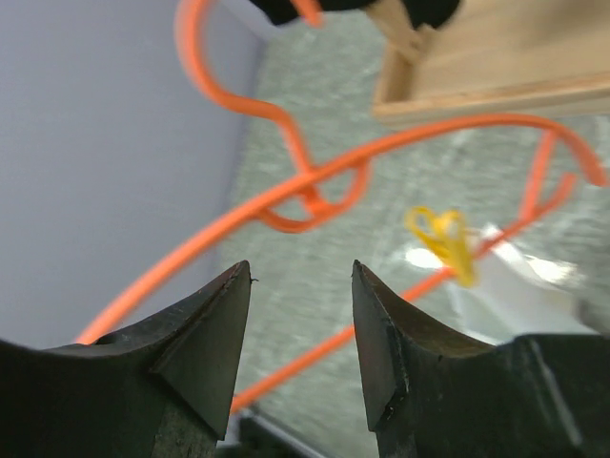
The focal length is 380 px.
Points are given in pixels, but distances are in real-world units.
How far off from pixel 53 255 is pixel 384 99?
1.739 ft

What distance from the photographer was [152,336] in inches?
3.04

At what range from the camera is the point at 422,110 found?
0.448 metres

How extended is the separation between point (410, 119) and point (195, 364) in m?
0.455

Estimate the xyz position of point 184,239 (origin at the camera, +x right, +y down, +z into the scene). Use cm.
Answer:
(-24.1, 2.3, 70.6)

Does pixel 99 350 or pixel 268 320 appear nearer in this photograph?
pixel 99 350

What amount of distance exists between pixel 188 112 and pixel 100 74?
0.155 m

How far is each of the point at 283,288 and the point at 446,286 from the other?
0.266m

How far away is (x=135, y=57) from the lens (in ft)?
2.062

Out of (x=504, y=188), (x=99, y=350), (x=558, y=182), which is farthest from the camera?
(x=504, y=188)

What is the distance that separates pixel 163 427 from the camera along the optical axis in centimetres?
7.0

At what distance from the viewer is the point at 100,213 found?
0.599 meters

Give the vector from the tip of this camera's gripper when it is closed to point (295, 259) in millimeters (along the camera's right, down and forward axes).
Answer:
(-20, 33, 450)

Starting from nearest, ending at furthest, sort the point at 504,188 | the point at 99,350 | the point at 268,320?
the point at 99,350 < the point at 504,188 < the point at 268,320

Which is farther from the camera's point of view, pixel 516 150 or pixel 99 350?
pixel 516 150

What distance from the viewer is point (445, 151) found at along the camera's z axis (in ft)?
1.542

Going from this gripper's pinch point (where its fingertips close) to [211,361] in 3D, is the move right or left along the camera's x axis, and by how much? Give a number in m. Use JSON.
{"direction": "left", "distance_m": 0.021}

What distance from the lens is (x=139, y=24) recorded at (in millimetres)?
632

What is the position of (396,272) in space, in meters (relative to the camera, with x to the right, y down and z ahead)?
(0.108, 0.058, 0.476)

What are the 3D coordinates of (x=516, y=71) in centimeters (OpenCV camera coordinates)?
(23.5, -18.0, 42.7)

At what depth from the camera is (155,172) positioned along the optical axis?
0.662m

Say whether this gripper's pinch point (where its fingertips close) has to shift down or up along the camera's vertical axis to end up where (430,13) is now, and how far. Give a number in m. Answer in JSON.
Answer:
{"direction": "up", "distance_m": 0.189}

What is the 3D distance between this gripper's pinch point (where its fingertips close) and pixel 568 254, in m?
0.329

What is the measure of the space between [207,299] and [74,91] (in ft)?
2.015

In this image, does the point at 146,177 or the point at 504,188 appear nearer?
the point at 504,188

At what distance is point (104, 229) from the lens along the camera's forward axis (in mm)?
605

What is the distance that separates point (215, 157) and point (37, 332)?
41.5cm
